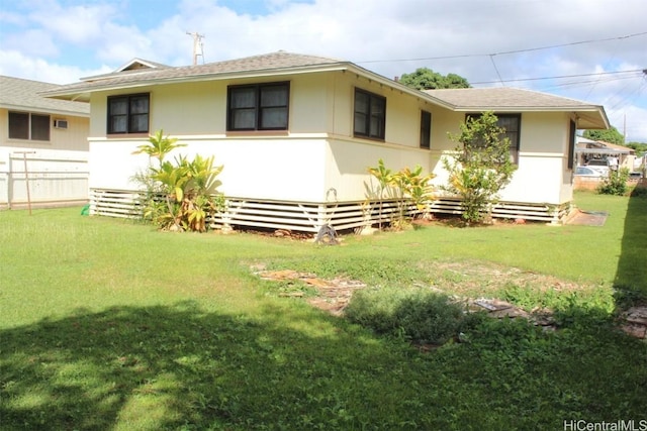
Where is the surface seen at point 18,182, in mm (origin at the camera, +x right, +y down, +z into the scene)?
(-9276, -1015, 16969)

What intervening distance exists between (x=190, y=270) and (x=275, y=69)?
4.77 m

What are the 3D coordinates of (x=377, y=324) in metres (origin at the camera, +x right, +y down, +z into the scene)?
(0.51, 1.03, 5.25)

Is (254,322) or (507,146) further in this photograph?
(507,146)

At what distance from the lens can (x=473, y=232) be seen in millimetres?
13008

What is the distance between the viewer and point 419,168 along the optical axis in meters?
13.1

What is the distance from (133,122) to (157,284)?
840 cm

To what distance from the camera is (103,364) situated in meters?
4.13

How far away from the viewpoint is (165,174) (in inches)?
466

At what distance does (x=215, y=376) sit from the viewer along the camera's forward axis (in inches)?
157

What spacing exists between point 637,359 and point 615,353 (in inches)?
6.6

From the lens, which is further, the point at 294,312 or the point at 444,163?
the point at 444,163

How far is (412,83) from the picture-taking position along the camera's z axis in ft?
135

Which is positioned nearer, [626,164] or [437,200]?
[437,200]

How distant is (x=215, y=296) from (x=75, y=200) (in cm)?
1454

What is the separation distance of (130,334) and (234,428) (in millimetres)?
1973

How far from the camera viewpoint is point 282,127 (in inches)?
451

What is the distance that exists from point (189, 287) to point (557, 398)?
14.2 feet

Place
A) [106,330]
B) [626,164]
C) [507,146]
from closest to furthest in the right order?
[106,330], [507,146], [626,164]

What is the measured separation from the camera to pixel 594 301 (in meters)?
5.99

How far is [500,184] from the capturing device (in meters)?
14.4

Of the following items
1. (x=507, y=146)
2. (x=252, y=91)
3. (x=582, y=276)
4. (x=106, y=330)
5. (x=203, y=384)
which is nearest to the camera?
(x=203, y=384)

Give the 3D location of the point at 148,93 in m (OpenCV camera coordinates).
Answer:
(-4.25, -2.97, 13.52)
